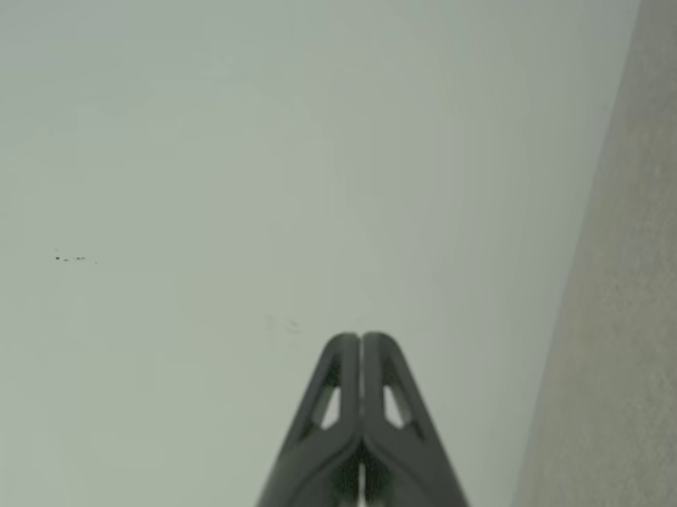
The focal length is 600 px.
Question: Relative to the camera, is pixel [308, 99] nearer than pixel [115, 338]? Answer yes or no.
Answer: yes

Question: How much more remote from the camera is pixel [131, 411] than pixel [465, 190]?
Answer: 181 millimetres

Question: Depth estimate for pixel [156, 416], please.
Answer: 784 millimetres

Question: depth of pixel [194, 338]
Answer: 718 millimetres

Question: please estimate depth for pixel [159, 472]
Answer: 828 millimetres

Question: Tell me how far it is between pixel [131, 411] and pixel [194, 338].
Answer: 161 millimetres

